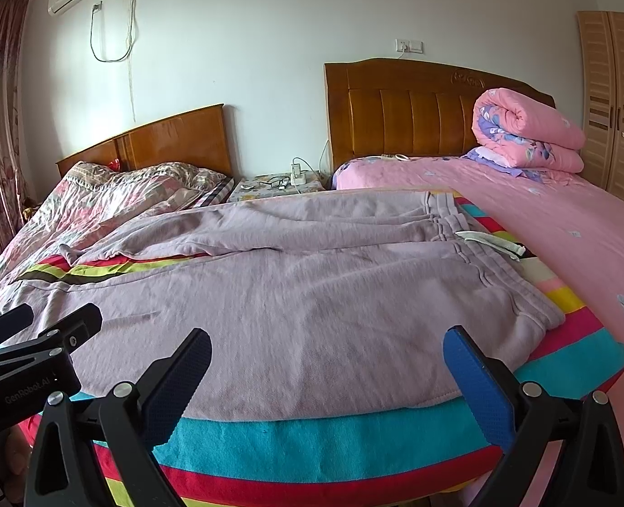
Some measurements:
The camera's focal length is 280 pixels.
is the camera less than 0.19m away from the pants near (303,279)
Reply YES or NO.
NO
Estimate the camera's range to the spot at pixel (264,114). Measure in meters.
1.55m
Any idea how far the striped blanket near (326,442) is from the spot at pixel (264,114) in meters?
1.71m
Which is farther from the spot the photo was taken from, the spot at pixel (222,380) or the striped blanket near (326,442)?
the spot at pixel (222,380)
